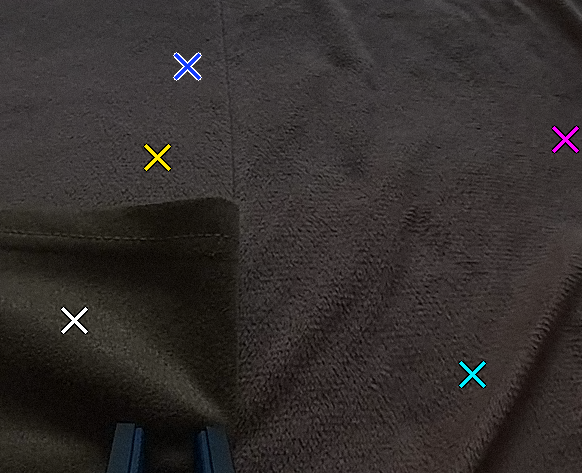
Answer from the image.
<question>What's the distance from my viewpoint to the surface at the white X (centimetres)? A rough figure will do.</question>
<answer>13 centimeters</answer>
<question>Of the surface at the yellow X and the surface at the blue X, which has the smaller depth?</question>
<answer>the surface at the yellow X</answer>
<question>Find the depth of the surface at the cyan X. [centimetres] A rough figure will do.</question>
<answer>16 centimeters</answer>
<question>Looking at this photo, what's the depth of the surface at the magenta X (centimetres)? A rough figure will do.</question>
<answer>24 centimeters</answer>
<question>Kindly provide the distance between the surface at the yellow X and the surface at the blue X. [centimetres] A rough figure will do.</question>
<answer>6 centimeters</answer>
